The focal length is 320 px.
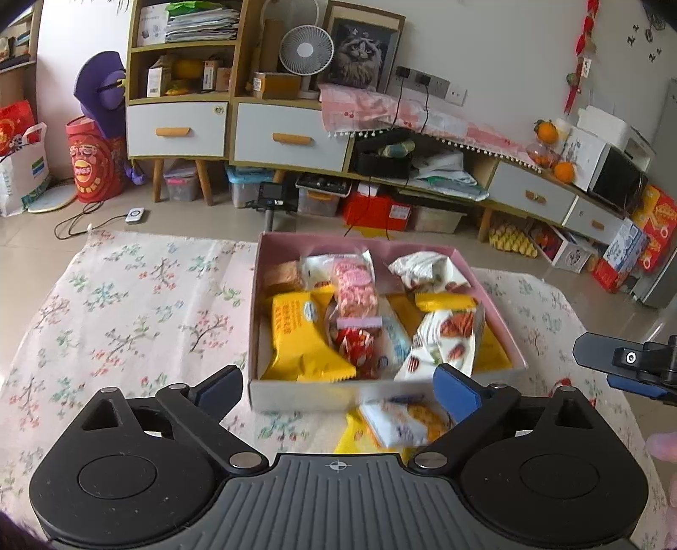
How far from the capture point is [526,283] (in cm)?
47.7

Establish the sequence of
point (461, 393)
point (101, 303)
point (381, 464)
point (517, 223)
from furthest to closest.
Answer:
point (517, 223), point (101, 303), point (461, 393), point (381, 464)

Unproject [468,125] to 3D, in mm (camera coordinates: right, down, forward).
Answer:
(465, -606, 965)

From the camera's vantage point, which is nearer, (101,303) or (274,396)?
(274,396)

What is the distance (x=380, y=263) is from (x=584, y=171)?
1.314 meters

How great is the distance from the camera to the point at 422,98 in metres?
1.058

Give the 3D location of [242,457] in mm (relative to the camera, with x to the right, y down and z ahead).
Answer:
(-22, 37, 62)

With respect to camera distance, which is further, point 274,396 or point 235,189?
point 235,189

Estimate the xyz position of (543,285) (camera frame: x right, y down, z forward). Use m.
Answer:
(0.366, -0.012, 0.485)

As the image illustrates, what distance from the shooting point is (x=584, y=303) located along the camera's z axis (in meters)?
1.150

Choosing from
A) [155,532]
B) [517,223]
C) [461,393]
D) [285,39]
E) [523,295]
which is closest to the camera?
[155,532]

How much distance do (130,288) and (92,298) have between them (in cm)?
5.2

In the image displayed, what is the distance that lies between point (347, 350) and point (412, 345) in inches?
2.16

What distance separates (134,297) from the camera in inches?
11.62

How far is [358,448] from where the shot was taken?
21.1 cm

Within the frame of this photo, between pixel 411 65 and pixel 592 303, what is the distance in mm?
1352

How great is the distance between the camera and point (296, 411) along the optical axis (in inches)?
9.45

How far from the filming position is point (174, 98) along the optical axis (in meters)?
0.755

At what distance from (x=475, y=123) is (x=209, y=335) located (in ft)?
3.926

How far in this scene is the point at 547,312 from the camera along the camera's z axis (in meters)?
0.428

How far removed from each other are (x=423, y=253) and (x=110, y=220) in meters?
1.086

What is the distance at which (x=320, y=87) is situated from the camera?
886 millimetres

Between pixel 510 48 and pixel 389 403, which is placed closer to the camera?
pixel 389 403
